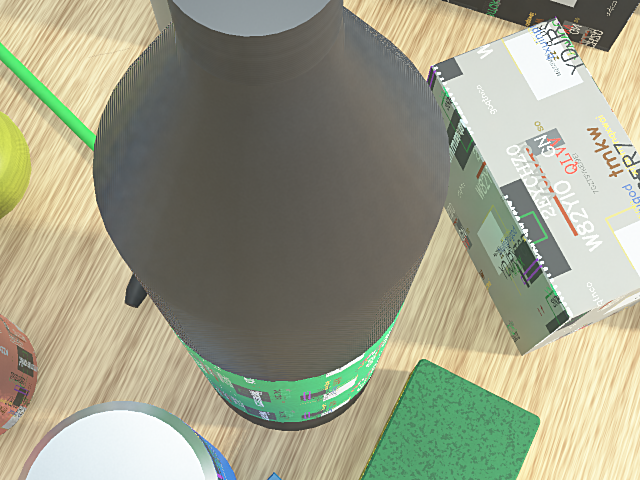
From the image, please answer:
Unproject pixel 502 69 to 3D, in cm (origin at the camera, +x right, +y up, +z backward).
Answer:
(8.3, 7.7, -38.8)

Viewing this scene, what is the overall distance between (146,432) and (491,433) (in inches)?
6.24

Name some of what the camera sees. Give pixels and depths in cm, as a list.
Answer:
- box [540, 183]: 37.1 cm

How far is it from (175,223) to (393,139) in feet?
0.162

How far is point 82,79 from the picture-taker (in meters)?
0.477

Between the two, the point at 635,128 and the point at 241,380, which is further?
the point at 635,128

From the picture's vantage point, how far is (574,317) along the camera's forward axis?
1.164 ft

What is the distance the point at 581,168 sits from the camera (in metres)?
0.373

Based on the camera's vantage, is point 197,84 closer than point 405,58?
Yes

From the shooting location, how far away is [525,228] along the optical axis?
36.4 centimetres

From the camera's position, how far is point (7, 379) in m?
0.381

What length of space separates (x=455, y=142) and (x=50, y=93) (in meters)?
0.223

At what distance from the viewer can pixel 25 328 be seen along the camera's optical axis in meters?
0.433

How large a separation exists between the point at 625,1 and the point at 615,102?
0.058 m

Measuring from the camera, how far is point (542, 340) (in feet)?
1.294

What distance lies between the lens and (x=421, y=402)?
387 mm

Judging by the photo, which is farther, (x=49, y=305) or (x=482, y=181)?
(x=49, y=305)

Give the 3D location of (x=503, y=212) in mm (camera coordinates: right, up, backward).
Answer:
(80, 12, -375)
